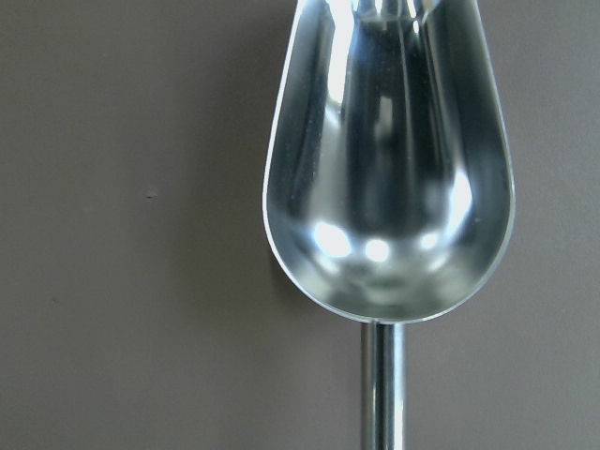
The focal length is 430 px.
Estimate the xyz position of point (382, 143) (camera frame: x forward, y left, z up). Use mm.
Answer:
(144, -27, 27)

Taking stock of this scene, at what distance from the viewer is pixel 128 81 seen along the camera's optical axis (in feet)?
0.61

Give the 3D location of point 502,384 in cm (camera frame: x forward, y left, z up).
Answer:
(19.6, -9.2, -7.3)

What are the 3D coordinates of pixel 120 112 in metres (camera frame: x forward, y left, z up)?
(0.190, 0.079, 0.048)

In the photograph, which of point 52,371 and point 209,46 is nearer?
point 209,46

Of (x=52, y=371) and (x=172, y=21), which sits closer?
(x=172, y=21)

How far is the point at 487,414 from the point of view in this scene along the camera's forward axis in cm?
19.8

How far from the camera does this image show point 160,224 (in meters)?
0.20

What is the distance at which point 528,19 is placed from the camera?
0.17m

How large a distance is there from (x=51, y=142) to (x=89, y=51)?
0.04m

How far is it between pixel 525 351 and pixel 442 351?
1.47 inches

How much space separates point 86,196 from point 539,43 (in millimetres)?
205

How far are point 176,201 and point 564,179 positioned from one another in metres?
0.17

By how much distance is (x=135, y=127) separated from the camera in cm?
19.0

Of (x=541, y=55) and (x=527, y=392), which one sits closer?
(x=541, y=55)

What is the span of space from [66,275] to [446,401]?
0.18 m

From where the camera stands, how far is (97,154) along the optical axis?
19.3 cm

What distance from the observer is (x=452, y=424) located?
19.8 centimetres

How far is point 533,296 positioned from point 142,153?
0.18 meters

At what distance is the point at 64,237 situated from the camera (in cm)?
20.0

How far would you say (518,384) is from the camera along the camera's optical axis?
19.7 cm
